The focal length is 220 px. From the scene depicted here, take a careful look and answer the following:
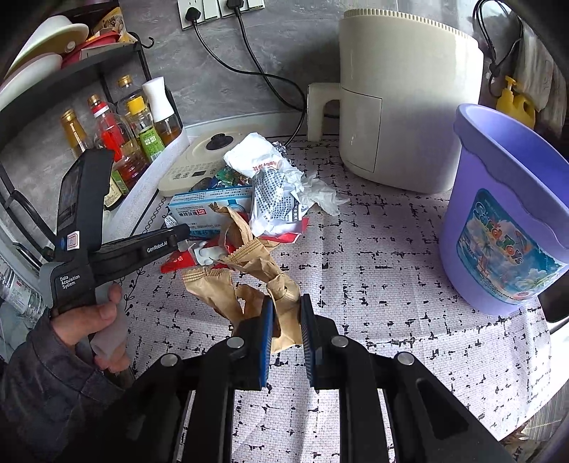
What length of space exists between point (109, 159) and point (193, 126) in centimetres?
40.7

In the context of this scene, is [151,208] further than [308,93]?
Yes

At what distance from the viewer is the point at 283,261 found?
237 mm

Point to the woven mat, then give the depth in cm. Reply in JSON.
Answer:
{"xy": [373, 256], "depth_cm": 22.7}

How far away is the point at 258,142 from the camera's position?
10.64 inches

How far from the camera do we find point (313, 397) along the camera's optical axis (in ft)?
0.482

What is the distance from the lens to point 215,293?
0.134 m

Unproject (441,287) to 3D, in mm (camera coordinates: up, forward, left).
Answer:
(-48, 190, -172)

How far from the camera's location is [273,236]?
217 millimetres

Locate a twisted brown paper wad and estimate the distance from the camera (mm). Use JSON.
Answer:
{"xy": [281, 296], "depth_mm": 122}

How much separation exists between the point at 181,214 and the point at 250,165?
10.4 centimetres

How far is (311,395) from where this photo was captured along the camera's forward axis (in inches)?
5.84

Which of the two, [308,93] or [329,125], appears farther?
[329,125]

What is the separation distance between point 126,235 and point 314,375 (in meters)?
0.368

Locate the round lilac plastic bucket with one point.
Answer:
(512, 214)

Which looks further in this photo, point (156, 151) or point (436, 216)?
point (156, 151)

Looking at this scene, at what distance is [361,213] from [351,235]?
43mm

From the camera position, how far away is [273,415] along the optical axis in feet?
0.463

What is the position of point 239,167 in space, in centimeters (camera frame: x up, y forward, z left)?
(9.3, 25.2, 5.4)

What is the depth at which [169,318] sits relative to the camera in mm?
206
